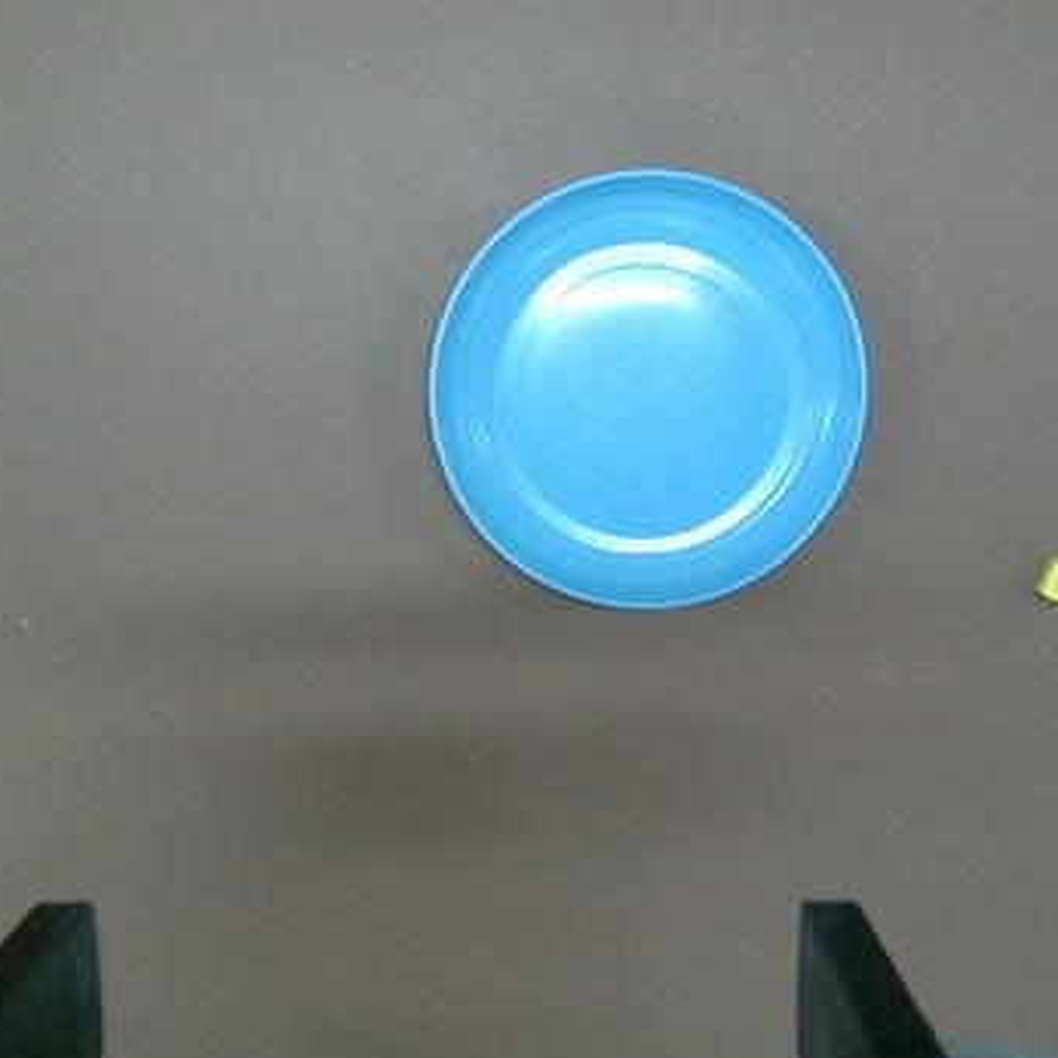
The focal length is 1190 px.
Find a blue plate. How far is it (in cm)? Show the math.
Position in the image: (648, 387)
Edges: (427, 389), (869, 389)
Apparent span = 869 − 427 = 442 px
Real span ≈ 20.0 cm
Distance = focal length × real span ÷ apparent span = 1190 × 20.0 ÷ 442 = 53.8 cm
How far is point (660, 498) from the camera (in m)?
0.56
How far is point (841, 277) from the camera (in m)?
0.56
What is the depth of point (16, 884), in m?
0.57
